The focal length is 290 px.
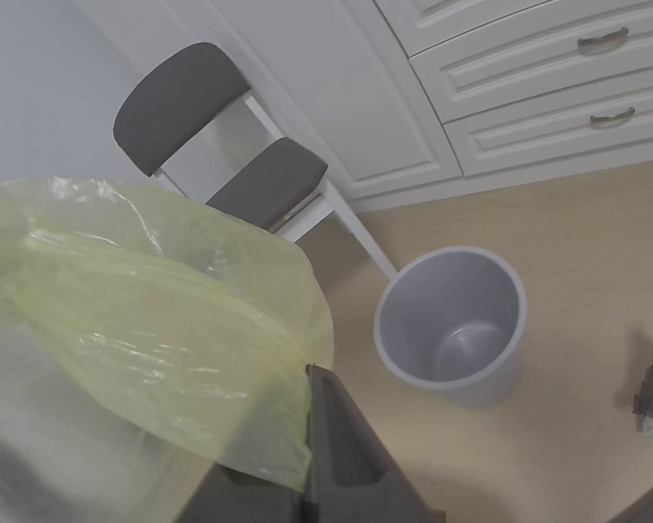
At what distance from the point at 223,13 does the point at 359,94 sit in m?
0.410

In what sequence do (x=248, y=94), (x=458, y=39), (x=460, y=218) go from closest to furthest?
(x=458, y=39)
(x=248, y=94)
(x=460, y=218)

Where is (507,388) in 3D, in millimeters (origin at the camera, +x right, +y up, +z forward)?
(323, -230, 469)

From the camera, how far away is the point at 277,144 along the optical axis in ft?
2.379

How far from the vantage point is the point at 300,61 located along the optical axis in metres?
0.625

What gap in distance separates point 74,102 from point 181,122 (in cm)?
60.6

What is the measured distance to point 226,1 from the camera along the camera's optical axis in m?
0.515

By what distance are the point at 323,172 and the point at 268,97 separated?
0.432 meters

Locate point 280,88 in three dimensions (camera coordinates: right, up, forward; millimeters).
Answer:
(-120, 470, 711)

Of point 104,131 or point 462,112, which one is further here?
point 104,131

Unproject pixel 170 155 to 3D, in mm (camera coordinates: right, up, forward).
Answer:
(-430, 285, 706)

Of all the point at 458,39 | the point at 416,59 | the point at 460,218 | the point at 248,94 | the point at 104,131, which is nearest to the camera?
the point at 458,39

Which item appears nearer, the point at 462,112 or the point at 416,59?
the point at 416,59

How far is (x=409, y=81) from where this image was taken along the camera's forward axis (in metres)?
0.587

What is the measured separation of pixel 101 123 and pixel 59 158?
217mm

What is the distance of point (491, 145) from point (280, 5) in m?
0.609

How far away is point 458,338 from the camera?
1.982 ft

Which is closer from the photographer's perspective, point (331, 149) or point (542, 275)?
point (542, 275)

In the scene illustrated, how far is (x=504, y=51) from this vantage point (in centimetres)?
45.0

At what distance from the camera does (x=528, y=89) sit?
49.3 centimetres

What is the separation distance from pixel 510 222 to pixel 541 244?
4.22 inches

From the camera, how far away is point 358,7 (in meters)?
0.472

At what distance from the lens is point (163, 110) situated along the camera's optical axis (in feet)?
2.073
